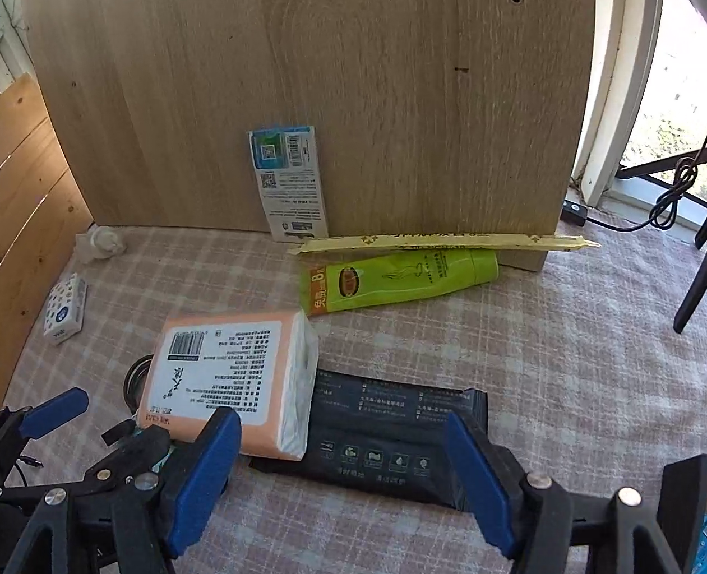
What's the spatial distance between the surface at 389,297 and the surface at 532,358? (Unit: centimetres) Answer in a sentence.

Measured in 3D, the distance from the surface at 389,297 to the surface at 532,358 is 11.6 centimeters.

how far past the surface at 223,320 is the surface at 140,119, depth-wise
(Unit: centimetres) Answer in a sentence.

Relative to the surface at 223,320, the surface at 140,119 is further back by 4.0 centimeters.

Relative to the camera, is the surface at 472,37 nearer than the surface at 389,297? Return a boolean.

True

